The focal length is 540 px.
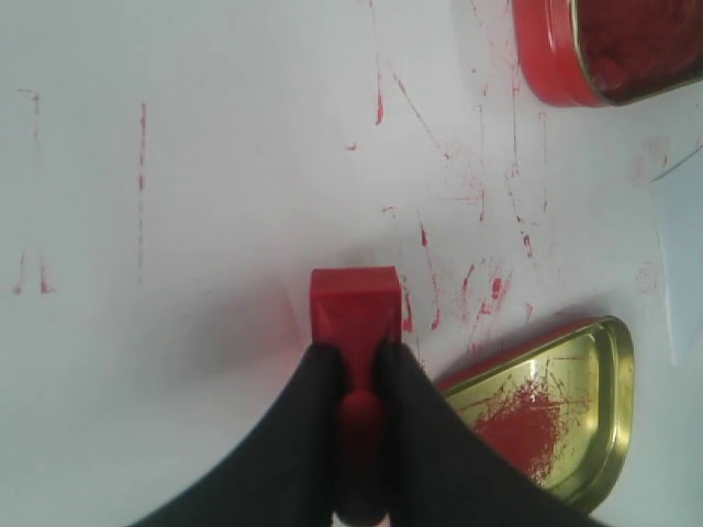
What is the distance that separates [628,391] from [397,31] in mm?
186

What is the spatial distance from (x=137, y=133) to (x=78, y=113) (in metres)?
0.01

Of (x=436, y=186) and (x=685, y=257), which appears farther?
(x=685, y=257)

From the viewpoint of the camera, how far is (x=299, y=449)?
0.250 ft

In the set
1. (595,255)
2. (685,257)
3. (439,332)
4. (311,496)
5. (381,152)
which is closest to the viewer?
(311,496)

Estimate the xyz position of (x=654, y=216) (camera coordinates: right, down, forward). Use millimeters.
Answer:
(140, -10, 251)

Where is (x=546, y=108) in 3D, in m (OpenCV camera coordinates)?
(0.071, -0.048, 0.197)

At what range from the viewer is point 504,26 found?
180 millimetres

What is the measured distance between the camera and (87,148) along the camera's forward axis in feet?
0.37

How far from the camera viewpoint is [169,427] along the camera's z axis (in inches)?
4.99

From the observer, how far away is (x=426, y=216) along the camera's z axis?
0.17 metres

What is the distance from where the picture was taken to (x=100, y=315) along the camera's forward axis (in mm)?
116

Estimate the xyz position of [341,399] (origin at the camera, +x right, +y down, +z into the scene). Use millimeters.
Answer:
(-2, 30, 103)

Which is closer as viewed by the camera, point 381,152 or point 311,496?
point 311,496

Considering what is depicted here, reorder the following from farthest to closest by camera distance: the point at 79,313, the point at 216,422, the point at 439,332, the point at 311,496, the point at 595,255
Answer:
1. the point at 595,255
2. the point at 439,332
3. the point at 216,422
4. the point at 79,313
5. the point at 311,496

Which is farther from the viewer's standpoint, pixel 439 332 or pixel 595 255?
pixel 595 255

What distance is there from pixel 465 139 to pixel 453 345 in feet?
0.22

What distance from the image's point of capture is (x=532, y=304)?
0.20m

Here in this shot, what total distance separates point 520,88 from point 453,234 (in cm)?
5.8

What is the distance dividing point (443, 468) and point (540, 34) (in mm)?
148

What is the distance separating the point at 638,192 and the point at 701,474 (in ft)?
0.61

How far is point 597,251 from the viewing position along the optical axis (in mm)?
226

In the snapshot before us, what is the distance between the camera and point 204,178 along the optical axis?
0.414ft
